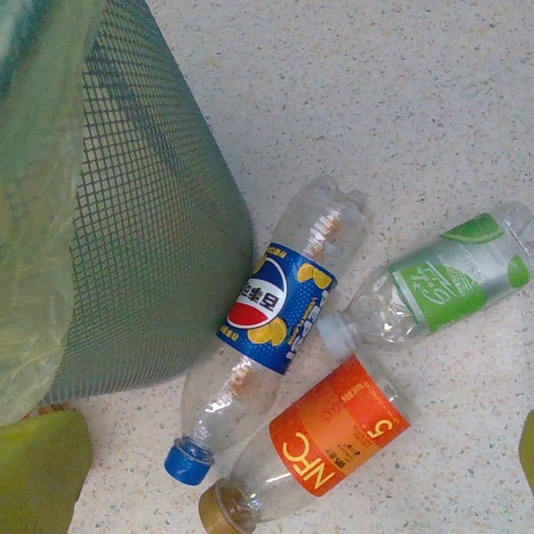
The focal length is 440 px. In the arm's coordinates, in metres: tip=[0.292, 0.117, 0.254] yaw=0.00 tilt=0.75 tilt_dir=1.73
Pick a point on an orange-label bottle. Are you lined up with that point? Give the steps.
Orange-label bottle: at (335, 439)
Spot straight below the gripper: (345, 408)
Gap right in the picture ≈ -0.007 m
Gap up in the picture ≈ -0.019 m
Picture right, in the arm's axes = (cos(yaw), sin(yaw)) = (cos(0.00), sin(0.00)) = (1.000, 0.000)
Picture up, in the arm's axes = (-sin(yaw), cos(yaw)) = (0.000, 1.000)
Move = gap right × picture right + gap up × picture up = -0.007 × (1.000, 0.000) + (-0.019) × (0.000, 1.000) = (-0.007, -0.019) m
Target = tip + move = (0.292, 0.117) + (-0.007, -0.019) = (0.285, 0.098) m
Length of the move = √((-0.007)² + (-0.019)²) = 0.02025 m
Lined up (within 0.02 m)? 0.02025 ≥ 0.02, so no
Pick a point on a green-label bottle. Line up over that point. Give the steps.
Green-label bottle: at (457, 278)
Spot straight below the gripper: (345, 408)
Gap right in the picture ≈ 0.074 m
Gap up in the picture ≈ 0.078 m
Picture right, in the arm's axes = (cos(yaw), sin(yaw)) = (cos(0.00), sin(0.00)) = (1.000, 0.000)
Picture up, in the arm's axes = (-sin(yaw), cos(yaw)) = (0.000, 1.000)
Move = gap right × picture right + gap up × picture up = 0.074 × (1.000, 0.000) + 0.078 × (0.000, 1.000) = (0.074, 0.078) m
Target = tip + move = (0.292, 0.117) + (0.074, 0.078) = (0.366, 0.195) m
Length of the move = √(0.074² + 0.078²) = 0.108 m
Lined up already (within 0.02 m)? 0.108 ≥ 0.02, so no
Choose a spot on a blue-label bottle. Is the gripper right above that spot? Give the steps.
Blue-label bottle: at (273, 306)
Spot straight below the gripper: (345, 408)
Gap right in the picture ≈ -0.045 m
Gap up in the picture ≈ 0.065 m
Picture right, in the arm's axes = (cos(yaw), sin(yaw)) = (cos(0.00), sin(0.00)) = (1.000, 0.000)
Picture up, in the arm's axes = (-sin(yaw), cos(yaw)) = (0.000, 1.000)
Move = gap right × picture right + gap up × picture up = -0.045 × (1.000, 0.000) + 0.065 × (0.000, 1.000) = (-0.045, 0.065) m
Target = tip + move = (0.292, 0.117) + (-0.045, 0.065) = (0.247, 0.182) m
Length of the move = √((-0.045)² + 0.065²) = 0.079 m
Lined up (within 0.02 m)? 0.079 ≥ 0.02, so no
